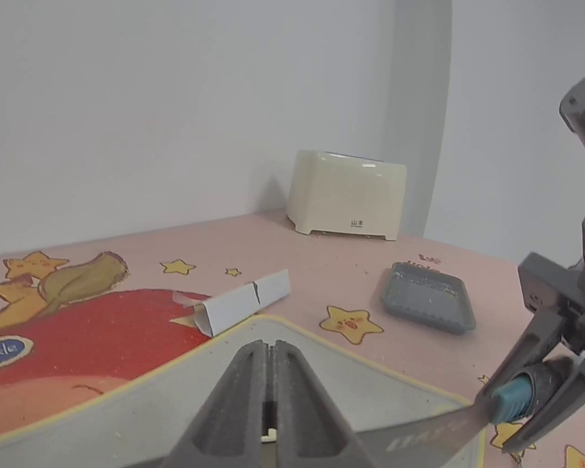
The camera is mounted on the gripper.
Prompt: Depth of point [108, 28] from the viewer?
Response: About 25.8 cm.

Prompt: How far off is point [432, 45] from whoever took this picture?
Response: About 95.8 cm.

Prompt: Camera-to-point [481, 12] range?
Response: About 79.6 cm.

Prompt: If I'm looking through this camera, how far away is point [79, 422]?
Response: About 11.4 cm.

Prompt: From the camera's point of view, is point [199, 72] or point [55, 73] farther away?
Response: Point [199, 72].

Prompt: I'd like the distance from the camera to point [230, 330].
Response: About 23.1 cm.

